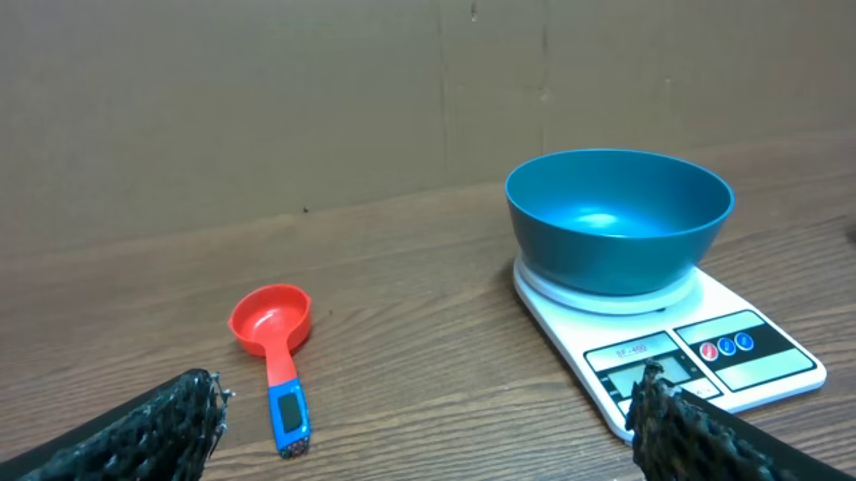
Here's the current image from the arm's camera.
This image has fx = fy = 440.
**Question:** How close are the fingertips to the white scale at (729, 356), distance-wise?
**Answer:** Around 285 millimetres, I'd say.

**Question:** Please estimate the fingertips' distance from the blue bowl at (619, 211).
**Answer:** Close to 370 millimetres.

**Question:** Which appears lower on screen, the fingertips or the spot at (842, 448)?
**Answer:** The spot at (842, 448) is lower in the picture.

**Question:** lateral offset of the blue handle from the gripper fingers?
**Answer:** 91 millimetres left or so.

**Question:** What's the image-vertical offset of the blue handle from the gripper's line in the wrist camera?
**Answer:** Jog 153 millimetres down.

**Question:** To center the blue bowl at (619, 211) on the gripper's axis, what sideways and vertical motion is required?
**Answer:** Move the gripper 181 millimetres right and 83 millimetres down.

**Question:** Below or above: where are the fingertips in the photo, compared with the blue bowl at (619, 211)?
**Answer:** The fingertips appear below the blue bowl at (619, 211) in the photo.

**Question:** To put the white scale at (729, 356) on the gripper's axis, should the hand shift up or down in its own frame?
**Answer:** Shift down.

